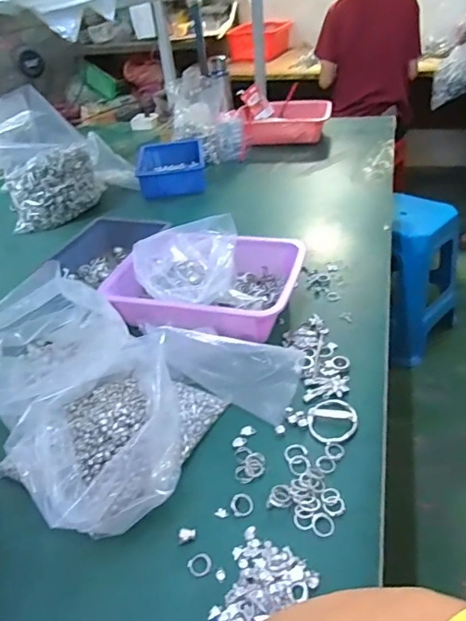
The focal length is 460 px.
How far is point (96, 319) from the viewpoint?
55.9 cm

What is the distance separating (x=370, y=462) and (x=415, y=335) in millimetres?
1122

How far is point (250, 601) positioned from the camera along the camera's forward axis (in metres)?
0.411

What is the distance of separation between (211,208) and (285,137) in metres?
0.379

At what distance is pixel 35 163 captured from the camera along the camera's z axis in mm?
1056

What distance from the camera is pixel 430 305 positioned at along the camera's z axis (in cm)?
161.8

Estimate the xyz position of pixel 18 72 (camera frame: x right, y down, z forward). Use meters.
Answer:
(-0.772, -0.854, 1.677)

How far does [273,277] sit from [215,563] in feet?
1.548

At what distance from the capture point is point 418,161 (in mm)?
2355

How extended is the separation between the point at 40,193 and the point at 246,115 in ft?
2.392

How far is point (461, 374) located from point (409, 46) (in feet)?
4.505

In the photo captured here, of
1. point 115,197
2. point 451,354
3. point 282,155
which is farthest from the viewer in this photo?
point 451,354

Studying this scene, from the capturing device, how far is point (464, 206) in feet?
7.579

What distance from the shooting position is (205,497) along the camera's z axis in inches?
19.84

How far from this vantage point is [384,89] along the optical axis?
1.952 m

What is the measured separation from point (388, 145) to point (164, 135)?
0.698 m

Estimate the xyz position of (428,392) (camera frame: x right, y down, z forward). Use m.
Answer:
(0.690, 0.287, 1.607)

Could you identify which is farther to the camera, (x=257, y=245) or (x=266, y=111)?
(x=266, y=111)

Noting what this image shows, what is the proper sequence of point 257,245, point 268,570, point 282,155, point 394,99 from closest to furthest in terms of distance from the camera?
point 268,570 → point 257,245 → point 282,155 → point 394,99

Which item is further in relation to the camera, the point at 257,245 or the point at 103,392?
the point at 257,245

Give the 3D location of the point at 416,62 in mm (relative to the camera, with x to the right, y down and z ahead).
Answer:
(790, -1063, 1989)

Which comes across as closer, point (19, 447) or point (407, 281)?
point (19, 447)

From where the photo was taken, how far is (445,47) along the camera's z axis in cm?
224.3
